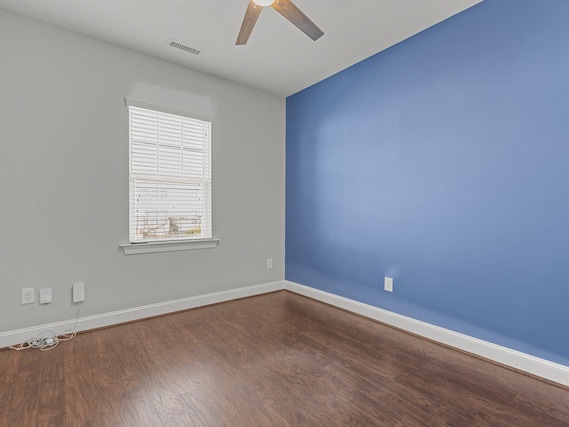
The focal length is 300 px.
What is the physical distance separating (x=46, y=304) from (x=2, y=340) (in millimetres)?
345

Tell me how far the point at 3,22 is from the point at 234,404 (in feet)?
10.5

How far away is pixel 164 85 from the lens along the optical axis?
305 centimetres

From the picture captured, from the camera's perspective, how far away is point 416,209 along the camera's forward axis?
273 centimetres

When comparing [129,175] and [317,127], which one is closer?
[129,175]

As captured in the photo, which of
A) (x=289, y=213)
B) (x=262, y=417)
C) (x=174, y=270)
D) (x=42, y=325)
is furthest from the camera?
(x=289, y=213)

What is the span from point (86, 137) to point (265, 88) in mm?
2111

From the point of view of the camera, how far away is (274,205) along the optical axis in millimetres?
4061

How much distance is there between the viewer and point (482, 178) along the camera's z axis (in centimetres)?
232

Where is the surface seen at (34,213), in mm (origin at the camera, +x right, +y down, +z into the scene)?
(-2026, 0, 2424)

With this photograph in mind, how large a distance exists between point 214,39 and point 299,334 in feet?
8.95

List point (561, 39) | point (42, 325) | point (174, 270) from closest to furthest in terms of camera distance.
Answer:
point (561, 39)
point (42, 325)
point (174, 270)

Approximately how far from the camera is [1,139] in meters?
2.29

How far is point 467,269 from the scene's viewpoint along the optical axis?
2.40 metres

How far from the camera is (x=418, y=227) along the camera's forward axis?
8.90 feet

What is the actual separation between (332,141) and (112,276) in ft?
8.78

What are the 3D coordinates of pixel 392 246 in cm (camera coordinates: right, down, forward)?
(103, 32, 292)

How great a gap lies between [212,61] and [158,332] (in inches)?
105

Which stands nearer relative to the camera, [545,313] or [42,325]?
[545,313]

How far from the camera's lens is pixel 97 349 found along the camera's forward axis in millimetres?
2298

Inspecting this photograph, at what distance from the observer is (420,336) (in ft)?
8.63

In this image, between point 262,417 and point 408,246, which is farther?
point 408,246

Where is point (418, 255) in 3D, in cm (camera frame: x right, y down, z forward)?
(119, 37, 271)
